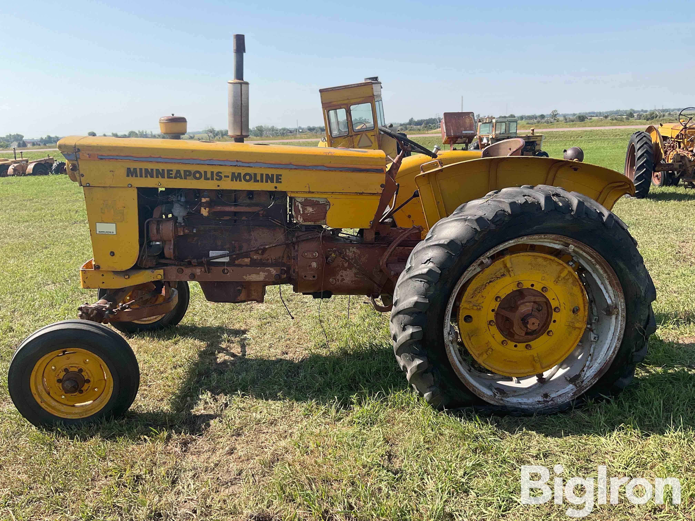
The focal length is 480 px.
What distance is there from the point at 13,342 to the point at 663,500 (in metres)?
4.58

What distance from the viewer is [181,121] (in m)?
3.41

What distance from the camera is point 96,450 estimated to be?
2.54m

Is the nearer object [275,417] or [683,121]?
[275,417]

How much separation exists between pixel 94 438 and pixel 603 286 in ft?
9.73

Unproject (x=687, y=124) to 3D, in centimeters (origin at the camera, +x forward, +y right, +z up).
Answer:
(991, 699, 279)

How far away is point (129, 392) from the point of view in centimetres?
281

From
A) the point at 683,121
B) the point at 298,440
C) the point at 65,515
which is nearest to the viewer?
the point at 65,515

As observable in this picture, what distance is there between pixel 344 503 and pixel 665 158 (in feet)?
34.7

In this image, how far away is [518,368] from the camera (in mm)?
2877

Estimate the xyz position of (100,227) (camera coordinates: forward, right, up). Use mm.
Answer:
(3062, -1568, 212)

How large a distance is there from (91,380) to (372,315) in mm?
2444

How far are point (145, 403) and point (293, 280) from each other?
1227mm

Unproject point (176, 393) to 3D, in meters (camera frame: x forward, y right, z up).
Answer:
(3.20, -1.13, -0.88)

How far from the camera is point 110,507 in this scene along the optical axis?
2188 millimetres

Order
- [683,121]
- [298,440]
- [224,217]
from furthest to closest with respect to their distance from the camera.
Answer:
1. [683,121]
2. [224,217]
3. [298,440]

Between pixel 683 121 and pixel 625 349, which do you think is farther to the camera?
pixel 683 121

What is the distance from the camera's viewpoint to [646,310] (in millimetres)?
2672

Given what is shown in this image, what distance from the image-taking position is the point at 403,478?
2.30 metres

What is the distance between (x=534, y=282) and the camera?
280cm

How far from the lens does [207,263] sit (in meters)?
3.24

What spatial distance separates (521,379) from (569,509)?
0.94m

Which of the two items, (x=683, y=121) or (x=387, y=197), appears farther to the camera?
(x=683, y=121)
